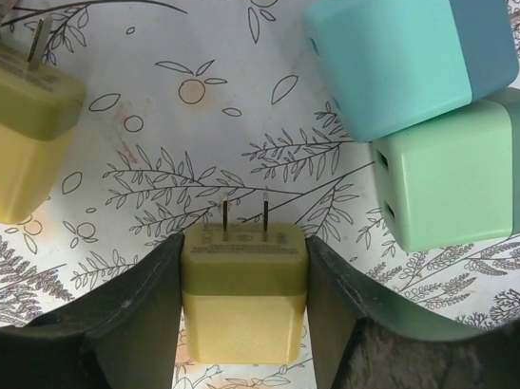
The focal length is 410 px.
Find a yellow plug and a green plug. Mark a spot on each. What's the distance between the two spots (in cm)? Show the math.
Yellow plug: at (244, 259), depth ≈ 12.6 cm
Green plug: at (469, 167), depth ≈ 11.3 cm
Offset in the image plane ≈ 6.8 cm
Depth offset = 12.6 - 11.3 = 1.3 cm
Distance = √(offset in the image plane² + depth offset²) = √(6.8² + 1.3²) = 6.9 cm
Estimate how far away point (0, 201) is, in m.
0.119
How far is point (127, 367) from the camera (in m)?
0.076
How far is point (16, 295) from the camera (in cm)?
16.2
